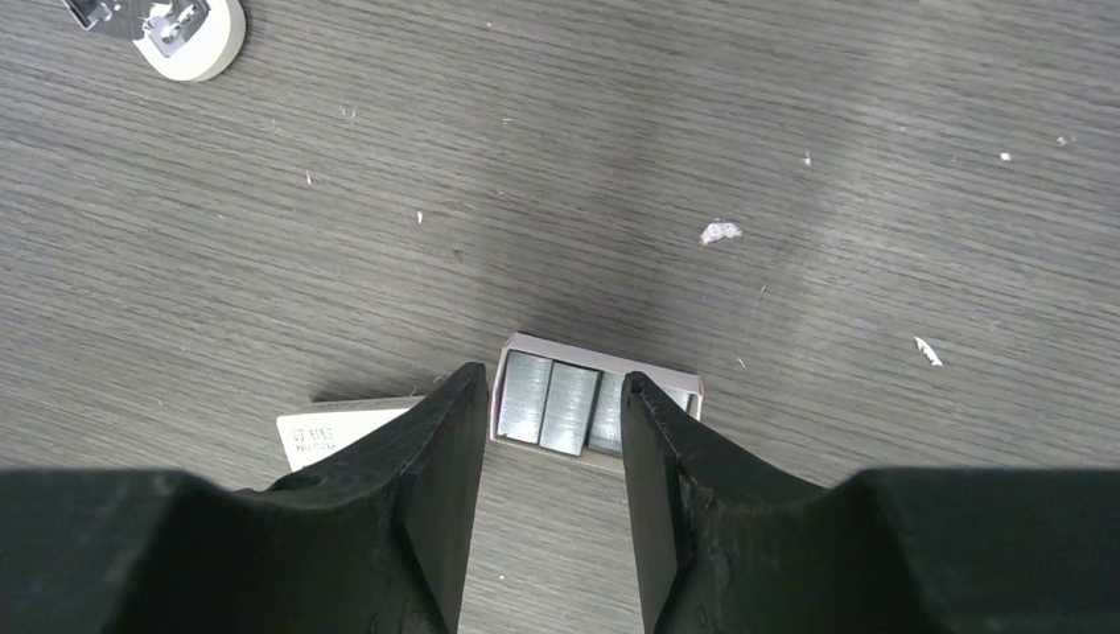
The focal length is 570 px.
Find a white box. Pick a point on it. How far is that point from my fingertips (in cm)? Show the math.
Where the fingertips would meet: at (551, 383), depth ≈ 14.9 cm
White box: at (324, 428), depth ≈ 17.2 cm
Ahead = object depth − fingertip depth = 17.2 − 14.9 = 2.3 cm
Right of the fingertips ≈ -6.9 cm
Down from the fingertips ≈ 1.6 cm
Distance = √(ahead² + right² + down²) = √(2.3² + (-6.9)² + 1.6²) = 7.4 cm
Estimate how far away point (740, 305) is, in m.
0.16
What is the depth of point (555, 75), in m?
0.15
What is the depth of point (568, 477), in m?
0.18
